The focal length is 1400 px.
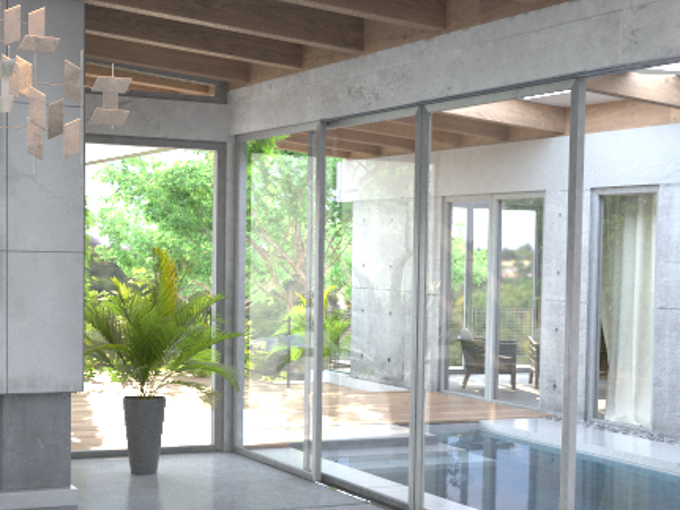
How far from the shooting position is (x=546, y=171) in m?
7.96

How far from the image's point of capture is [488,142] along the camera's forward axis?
337 inches

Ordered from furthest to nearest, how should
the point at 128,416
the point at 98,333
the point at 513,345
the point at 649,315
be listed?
the point at 649,315
the point at 98,333
the point at 128,416
the point at 513,345

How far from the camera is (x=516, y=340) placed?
27.0 feet

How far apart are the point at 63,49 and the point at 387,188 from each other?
2.33 meters

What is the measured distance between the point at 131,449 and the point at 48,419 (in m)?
1.37

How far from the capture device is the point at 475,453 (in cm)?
862

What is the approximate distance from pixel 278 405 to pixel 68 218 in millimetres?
2626

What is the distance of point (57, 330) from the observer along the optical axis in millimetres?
9553

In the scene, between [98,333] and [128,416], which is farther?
[98,333]

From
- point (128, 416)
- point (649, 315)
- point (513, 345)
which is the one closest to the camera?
point (513, 345)

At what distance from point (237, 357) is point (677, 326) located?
4.29 metres

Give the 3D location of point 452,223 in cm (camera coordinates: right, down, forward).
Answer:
(72, -20, 895)

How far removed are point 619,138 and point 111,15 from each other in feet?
19.8

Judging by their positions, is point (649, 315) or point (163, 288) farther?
point (649, 315)

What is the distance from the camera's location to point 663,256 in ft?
44.4

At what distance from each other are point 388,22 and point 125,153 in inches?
153

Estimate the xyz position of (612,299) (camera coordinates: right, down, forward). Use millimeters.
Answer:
(2840, 455, 14395)

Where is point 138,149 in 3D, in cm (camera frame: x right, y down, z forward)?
(-168, -87, 1200)

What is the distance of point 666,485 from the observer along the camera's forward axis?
11.0 m

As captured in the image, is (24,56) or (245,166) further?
(245,166)

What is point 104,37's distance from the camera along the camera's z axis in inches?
445

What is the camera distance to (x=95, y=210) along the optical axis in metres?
11.8
